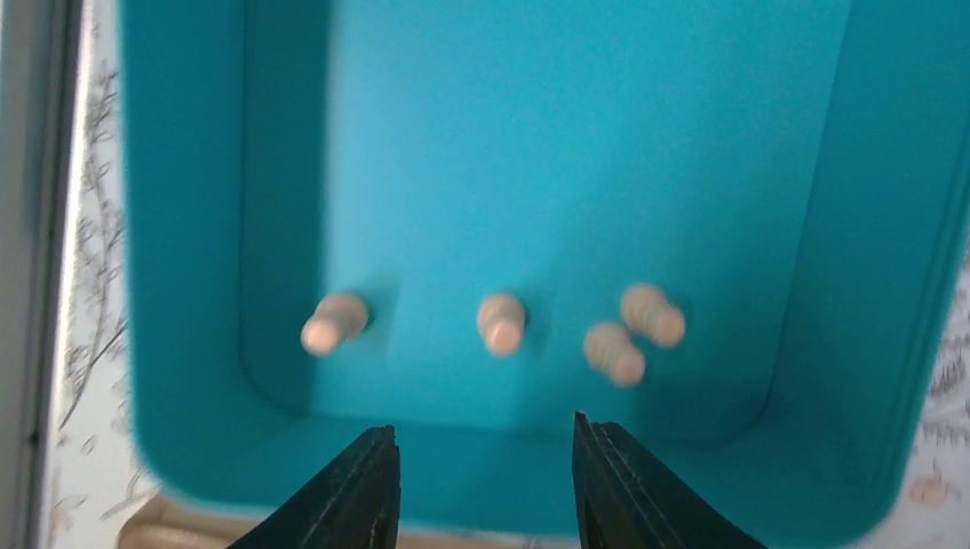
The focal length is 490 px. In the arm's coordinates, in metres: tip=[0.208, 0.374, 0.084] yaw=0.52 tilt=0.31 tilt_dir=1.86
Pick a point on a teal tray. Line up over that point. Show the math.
Teal tray: at (422, 153)
Spot straight below the gripper: (484, 349)
Error right in the image ≈ -0.018 m
Error up in the image ≈ 0.065 m
Image right, in the arm's axes = (cos(yaw), sin(yaw)) = (cos(0.52), sin(0.52)) = (0.868, 0.497)
Image up, in the arm's axes = (-sin(yaw), cos(yaw)) = (-0.497, 0.868)
Move = error right · image right + error up · image up = -0.018 · (0.868, 0.497) + 0.065 · (-0.497, 0.868) = (-0.048, 0.047) m
Goal = tip + move = (0.208, 0.374) + (-0.048, 0.047) = (0.160, 0.421) m
Length of the move = √((-0.048)² + 0.047²) = 0.067 m
Already lined up (within 0.02 m)? 0.067 ≥ 0.02, so no
